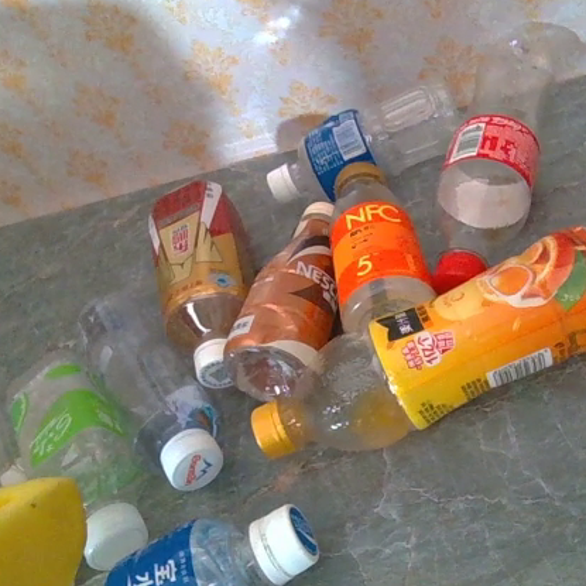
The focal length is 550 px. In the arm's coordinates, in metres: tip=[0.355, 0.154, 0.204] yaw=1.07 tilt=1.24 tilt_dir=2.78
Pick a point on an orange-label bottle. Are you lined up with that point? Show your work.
Orange-label bottle: pixel (506, 329)
Spot straight below the gripper: below the image
Offset right in the image ~ 0.024 m
Offset up in the image ~ 0.133 m
Image right, in the arm's axes = (cos(yaw), sin(yaw)) = (cos(1.07), sin(1.07)) = (0.480, 0.877)
Image up, in the arm's axes = (-sin(yaw), cos(yaw)) = (-0.877, 0.480)
Move = offset right * image right + offset up * image up = 0.024 * (0.480, 0.877) + 0.133 * (-0.877, 0.480) = (-0.105, 0.085) m
Goal = tip + move = (0.355, 0.154) + (-0.105, 0.085) = (0.250, 0.239) m
Length of the move = sqrt((-0.105)**2 + 0.085**2) = 0.135 m
Lined up (within 0.02 m)? 0.135 >= 0.02, so no
